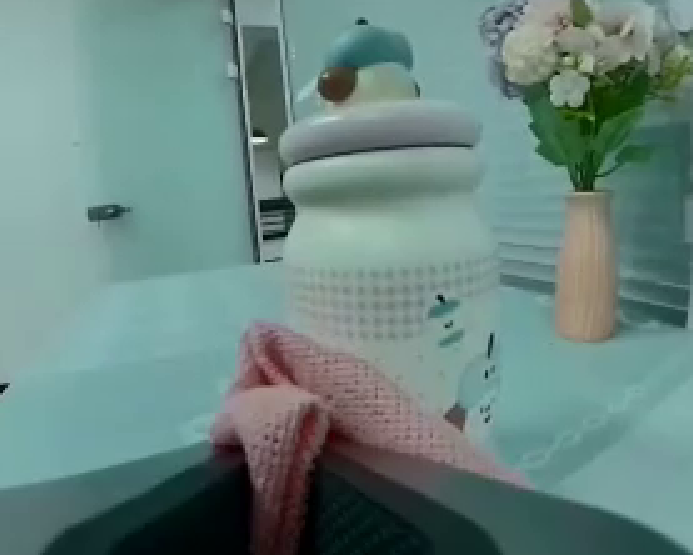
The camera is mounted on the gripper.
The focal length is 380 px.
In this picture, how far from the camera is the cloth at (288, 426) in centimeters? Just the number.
9.6

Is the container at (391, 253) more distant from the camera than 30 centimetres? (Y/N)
N

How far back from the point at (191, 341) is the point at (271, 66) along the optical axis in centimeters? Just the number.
164.4

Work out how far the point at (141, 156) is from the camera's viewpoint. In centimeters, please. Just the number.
175.9

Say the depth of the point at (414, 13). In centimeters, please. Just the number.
59.4

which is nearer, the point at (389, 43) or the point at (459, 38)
point at (389, 43)

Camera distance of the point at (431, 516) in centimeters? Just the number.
6.9

